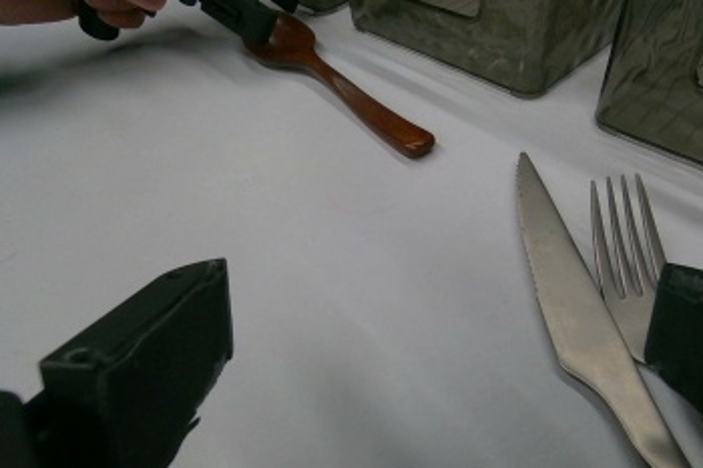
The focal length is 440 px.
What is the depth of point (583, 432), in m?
0.120
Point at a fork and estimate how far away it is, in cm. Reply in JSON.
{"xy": [629, 280], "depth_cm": 14.8}
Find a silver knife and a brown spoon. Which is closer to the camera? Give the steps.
Silver knife: pixel (593, 354), depth ≈ 13.1 cm
Brown spoon: pixel (286, 53), depth ≈ 26.3 cm
Depths: 13.1 < 26.3
Closer: silver knife
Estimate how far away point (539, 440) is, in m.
0.120
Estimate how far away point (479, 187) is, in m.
0.184
